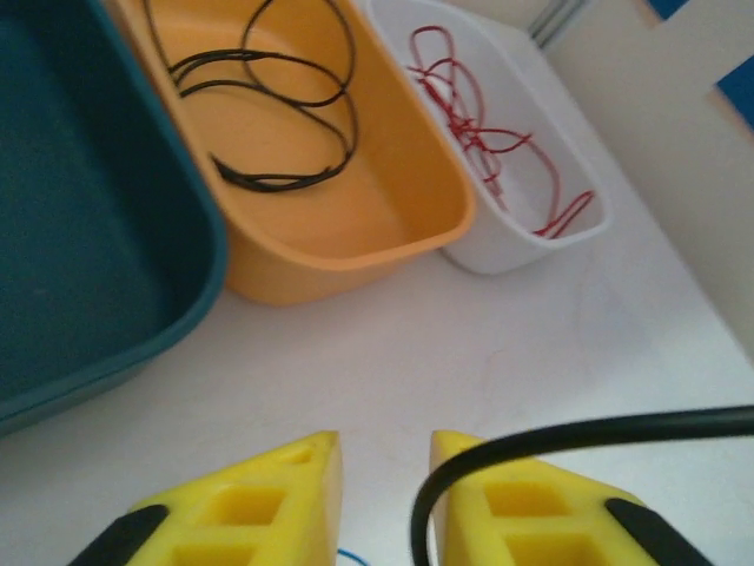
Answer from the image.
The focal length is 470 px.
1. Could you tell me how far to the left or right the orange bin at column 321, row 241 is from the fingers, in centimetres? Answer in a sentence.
The off-center distance of the orange bin at column 321, row 241 from the gripper centerline is 4cm to the left.
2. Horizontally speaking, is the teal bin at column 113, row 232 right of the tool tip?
no
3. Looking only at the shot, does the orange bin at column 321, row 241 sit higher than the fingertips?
Yes.
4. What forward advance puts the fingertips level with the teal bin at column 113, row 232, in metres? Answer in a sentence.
The teal bin at column 113, row 232 lies ahead of the gripper tips, along the gripper axis, by 0.14m.
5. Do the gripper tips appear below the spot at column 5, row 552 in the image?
No.
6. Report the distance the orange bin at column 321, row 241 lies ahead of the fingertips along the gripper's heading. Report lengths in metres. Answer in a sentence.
Looking down the gripper's axis, the fingertips are behind the orange bin at column 321, row 241 by 0.20m.
